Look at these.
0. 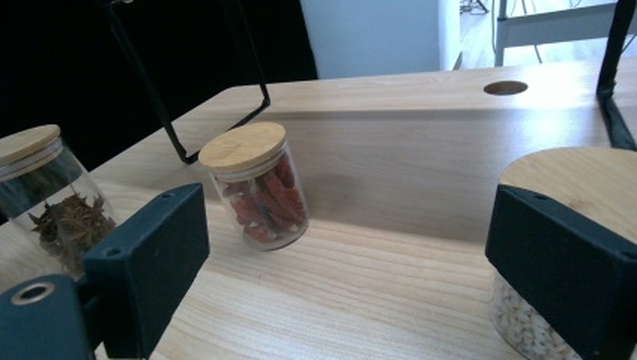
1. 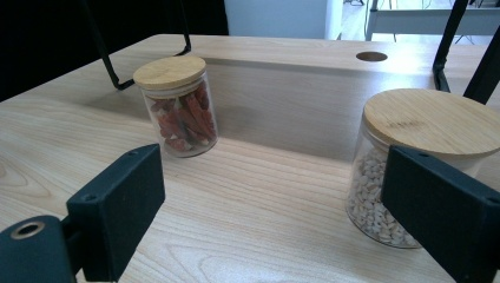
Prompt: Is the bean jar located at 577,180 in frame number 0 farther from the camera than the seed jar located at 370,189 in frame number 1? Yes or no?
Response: no

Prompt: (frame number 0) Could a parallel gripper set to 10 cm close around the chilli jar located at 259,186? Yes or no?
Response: yes

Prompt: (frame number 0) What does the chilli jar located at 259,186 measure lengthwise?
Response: 10.3 cm

